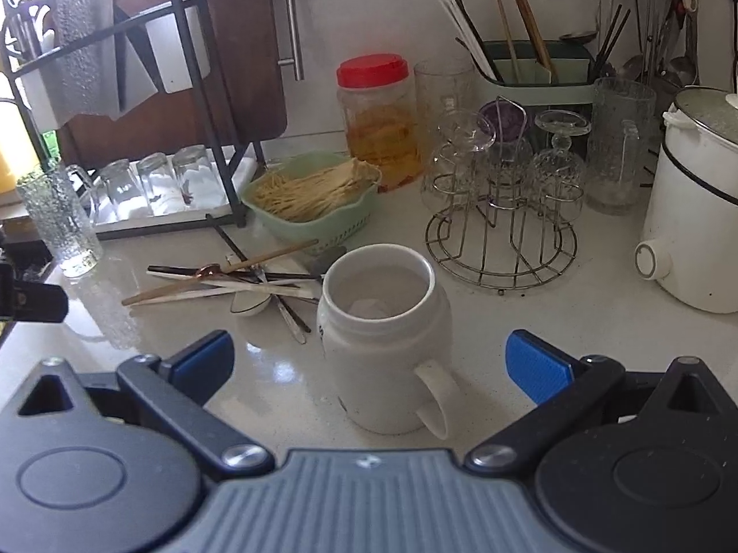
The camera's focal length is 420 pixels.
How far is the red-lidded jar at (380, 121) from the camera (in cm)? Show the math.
True span ~ 9.1 cm
Opposite edges: (345, 128), (414, 116)
Apparent span = sqrt((414 - 345)**2 + (128 - 116)**2) = 70 px
Distance = focal length * true span / apparent span = 420 * 9.1 / 70 = 54.6 cm
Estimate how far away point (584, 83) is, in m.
0.46
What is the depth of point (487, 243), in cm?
45.1
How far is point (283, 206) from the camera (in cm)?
47.6
